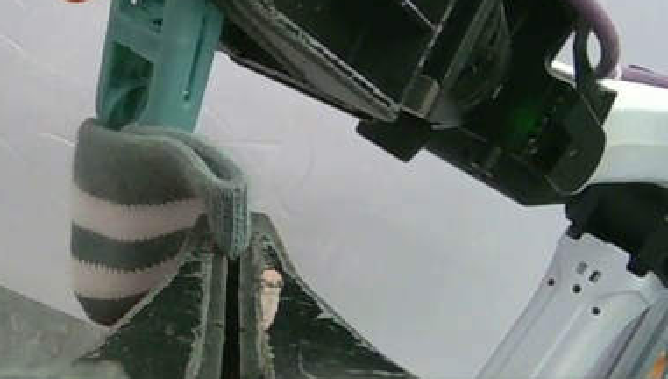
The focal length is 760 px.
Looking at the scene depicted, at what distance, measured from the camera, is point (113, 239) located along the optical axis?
0.154 meters

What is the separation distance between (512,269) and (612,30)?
1.896ft

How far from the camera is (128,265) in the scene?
0.505ft

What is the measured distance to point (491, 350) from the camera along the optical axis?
88.0 centimetres

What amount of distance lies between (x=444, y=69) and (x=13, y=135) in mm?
695

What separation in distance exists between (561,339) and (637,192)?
0.110 metres

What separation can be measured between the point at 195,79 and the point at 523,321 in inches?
17.93

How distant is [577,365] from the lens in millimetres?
537

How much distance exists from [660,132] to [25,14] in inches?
23.97

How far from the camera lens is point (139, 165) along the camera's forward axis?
0.475ft

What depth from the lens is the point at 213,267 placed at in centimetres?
11.1

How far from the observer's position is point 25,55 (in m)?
0.761

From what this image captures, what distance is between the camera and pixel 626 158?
16.61 inches

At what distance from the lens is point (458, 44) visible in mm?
198

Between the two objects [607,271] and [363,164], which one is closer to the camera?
[607,271]

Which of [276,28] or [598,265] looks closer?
[276,28]

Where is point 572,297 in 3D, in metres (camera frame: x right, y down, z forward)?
(0.158, 0.071, 0.537)

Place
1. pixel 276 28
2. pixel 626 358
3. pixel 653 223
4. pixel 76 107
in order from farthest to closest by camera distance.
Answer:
pixel 626 358 > pixel 76 107 > pixel 653 223 > pixel 276 28

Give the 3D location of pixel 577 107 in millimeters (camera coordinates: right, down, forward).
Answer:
(92, -32, 302)

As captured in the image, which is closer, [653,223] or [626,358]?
[653,223]

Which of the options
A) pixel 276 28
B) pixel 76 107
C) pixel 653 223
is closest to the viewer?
pixel 276 28

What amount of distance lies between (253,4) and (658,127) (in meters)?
0.349

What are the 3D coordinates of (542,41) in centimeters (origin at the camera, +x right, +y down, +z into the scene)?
(8.0, -5.8, 30.2)
